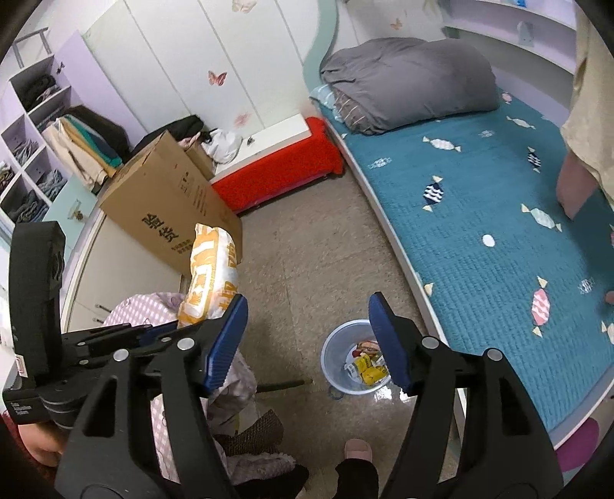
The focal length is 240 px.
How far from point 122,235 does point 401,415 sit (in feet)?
5.248

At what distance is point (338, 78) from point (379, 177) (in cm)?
63.4

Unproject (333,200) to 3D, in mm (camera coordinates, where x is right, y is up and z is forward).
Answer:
(149, 222, 1442)

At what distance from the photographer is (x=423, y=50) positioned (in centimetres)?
79.1

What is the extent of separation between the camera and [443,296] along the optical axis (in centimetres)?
51.4

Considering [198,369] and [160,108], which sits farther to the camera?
[160,108]

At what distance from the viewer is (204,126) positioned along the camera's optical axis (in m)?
1.372

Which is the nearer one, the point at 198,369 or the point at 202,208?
the point at 198,369

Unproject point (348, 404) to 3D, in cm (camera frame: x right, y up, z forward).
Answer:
(15.9, -68.1, 77.5)

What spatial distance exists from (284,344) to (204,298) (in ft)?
3.207

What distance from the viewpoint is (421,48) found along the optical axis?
0.806m

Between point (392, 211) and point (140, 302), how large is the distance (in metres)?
0.787

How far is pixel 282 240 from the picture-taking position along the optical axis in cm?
140.3

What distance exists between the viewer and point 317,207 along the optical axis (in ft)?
4.778

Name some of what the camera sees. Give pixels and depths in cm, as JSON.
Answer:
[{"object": "cardboard box", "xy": [169, 207], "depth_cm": 101.0}, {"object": "teal quilt", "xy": [480, 215], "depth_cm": 59.1}, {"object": "grey duvet", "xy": [415, 77], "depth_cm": 77.5}, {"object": "bin", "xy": [330, 357], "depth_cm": 73.4}, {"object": "red bench", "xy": [276, 173], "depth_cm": 140.7}]

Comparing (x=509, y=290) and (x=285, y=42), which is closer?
(x=509, y=290)

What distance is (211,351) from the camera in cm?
7.1

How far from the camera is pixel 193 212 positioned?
1086mm
